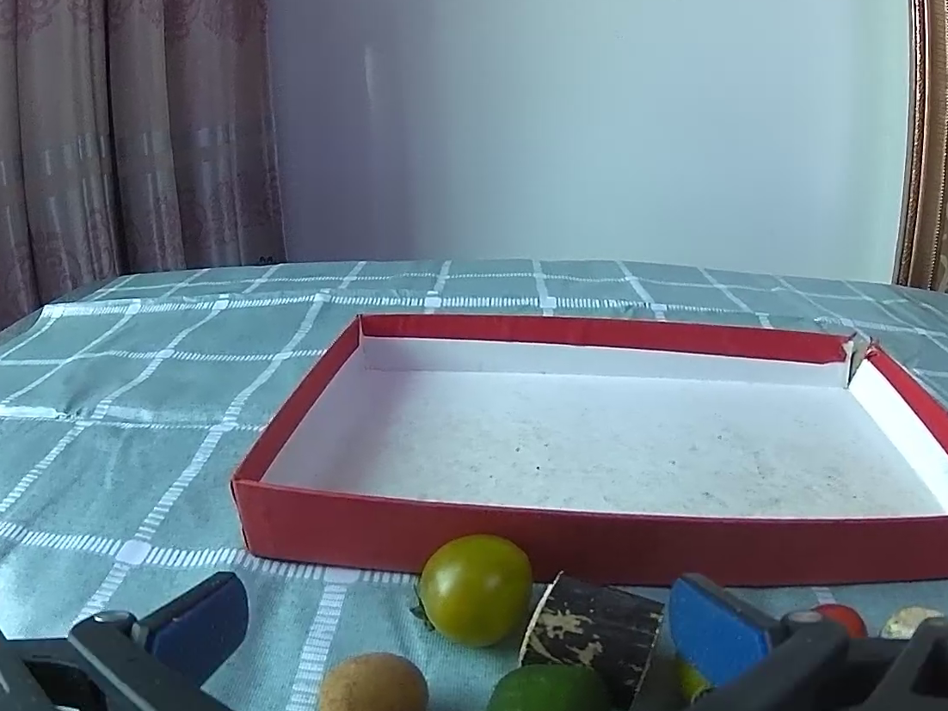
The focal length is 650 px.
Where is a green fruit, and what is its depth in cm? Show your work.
Pixel: (475, 582)
Edge pixels: (418, 591), (530, 591)
Size in pixels = 530 - 418 = 112 px
Actual size ~ 3.4 cm
Depth = focal length * actual size / size in pixels = 650 * 3.4 / 112 = 19.7 cm
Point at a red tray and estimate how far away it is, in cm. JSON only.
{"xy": [628, 450], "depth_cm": 29.9}
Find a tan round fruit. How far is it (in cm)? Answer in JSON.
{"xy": [370, 695], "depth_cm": 15.1}
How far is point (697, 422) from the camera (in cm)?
32.2
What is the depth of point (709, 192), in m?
1.04
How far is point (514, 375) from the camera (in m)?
0.38
